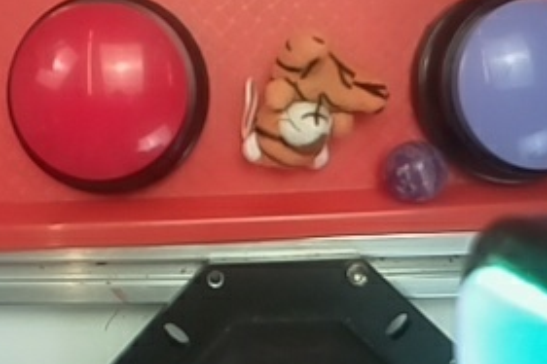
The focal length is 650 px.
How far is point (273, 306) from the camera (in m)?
0.26
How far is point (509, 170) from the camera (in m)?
0.26
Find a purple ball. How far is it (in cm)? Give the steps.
Position in the image: (411, 174)
Opposite edges: (386, 186), (440, 159)
Span in the image = sqrt((440 - 386)**2 + (186 - 159)**2) = 60 px
Real span ~ 2.5 cm
Distance from the camera = focal length * real span / span in the image = 650 * 2.5 / 60 = 27.1 cm
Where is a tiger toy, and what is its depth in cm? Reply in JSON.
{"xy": [306, 104], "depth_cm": 25.5}
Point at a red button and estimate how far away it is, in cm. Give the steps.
Position in the image: (106, 88)
Opposite edges: (6, 93), (207, 93)
Span in the image = 207 - 6 = 201 px
Real span ~ 7.9 cm
Distance from the camera = focal length * real span / span in the image = 650 * 7.9 / 201 = 25.5 cm
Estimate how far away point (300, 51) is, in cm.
24.5
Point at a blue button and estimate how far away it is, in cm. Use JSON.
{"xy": [534, 78], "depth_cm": 25.6}
